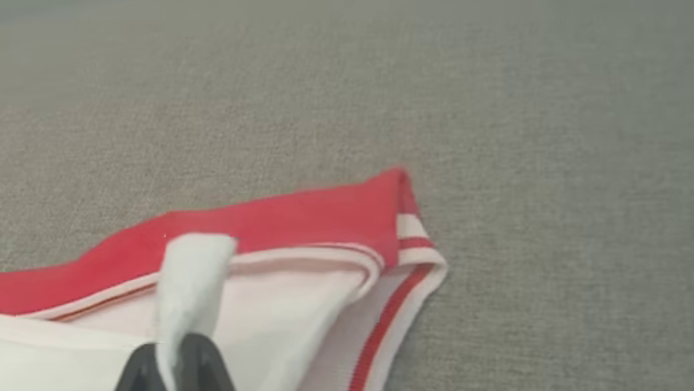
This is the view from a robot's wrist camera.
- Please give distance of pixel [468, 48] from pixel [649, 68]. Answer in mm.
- Estimated: 53 mm.
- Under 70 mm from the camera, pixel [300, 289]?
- Nope.
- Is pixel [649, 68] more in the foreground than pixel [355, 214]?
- Nope.
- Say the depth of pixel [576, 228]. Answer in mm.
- Close to 189 mm.
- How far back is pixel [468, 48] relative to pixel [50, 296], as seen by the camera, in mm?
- Pixel [468, 48] sits 58 mm further back.
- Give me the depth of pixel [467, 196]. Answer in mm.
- Estimated at 202 mm.
